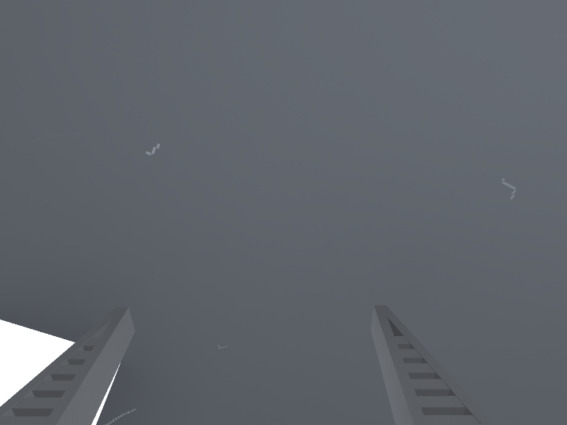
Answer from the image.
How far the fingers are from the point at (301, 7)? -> 74 millimetres
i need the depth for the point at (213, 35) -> 79 millimetres
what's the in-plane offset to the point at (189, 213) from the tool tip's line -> Left by 17 millimetres, up by 23 millimetres
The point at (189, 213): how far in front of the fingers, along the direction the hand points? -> 16 millimetres
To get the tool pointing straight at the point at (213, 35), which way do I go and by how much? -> Left by 7 millimetres, up by 67 millimetres
